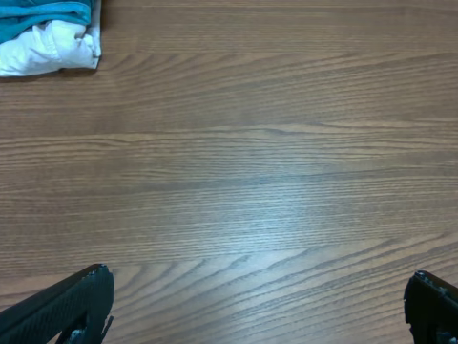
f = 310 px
To be level with the jeans seen at x=12, y=14, the gripper must still advance 32.5 centimetres.
To be level with the cream garment seen at x=36, y=48, the gripper must still advance 31.4 centimetres.
In image space, the end effector points at the cream garment seen at x=36, y=48 after moving up.
Relative to where the gripper currently aims, the jeans seen at x=12, y=14 lies 28.6 centimetres left and 8.0 centimetres up.
The side-to-side move that centers the gripper on the cream garment seen at x=36, y=48 is 26.3 centimetres left.
